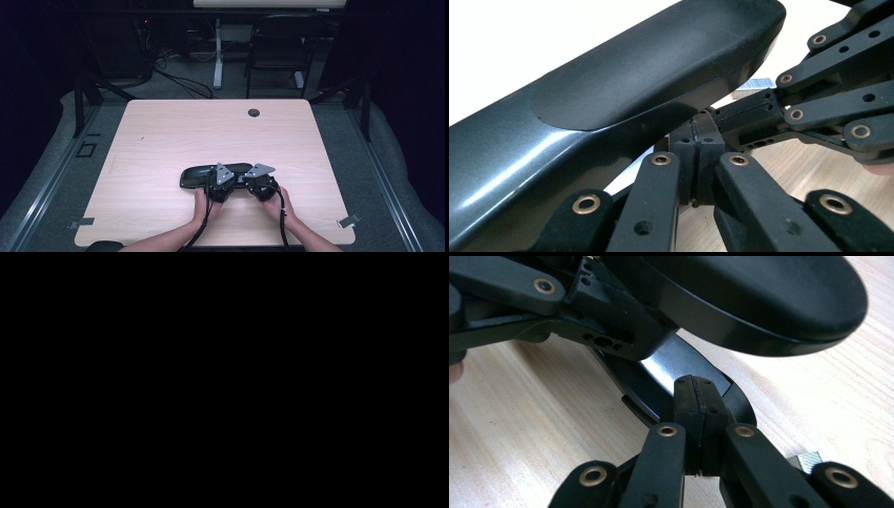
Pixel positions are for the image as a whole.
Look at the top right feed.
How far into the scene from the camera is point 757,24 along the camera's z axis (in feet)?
0.247

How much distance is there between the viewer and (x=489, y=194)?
0.047 metres

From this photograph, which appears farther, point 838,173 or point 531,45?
point 531,45

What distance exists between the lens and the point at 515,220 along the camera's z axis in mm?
51

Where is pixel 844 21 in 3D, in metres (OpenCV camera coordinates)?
(0.075, -0.045, 0.098)

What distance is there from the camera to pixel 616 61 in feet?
0.211

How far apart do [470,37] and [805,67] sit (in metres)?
0.304

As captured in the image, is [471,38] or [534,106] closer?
[534,106]

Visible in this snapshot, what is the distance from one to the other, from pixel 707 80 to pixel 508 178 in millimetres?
57

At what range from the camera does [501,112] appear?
0.186 feet

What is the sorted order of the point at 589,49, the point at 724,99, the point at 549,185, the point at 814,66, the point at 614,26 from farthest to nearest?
the point at 614,26 > the point at 589,49 > the point at 724,99 > the point at 814,66 > the point at 549,185

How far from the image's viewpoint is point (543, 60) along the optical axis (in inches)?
8.31

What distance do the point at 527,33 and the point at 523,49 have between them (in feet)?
0.105

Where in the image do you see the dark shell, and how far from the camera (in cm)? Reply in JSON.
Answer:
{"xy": [622, 89], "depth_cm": 5.9}

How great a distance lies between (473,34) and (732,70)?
0.948 ft

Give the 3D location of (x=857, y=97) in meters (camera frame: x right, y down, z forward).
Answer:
(0.067, -0.010, 0.081)

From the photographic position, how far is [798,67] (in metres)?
0.104

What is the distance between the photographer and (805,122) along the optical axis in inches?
3.52
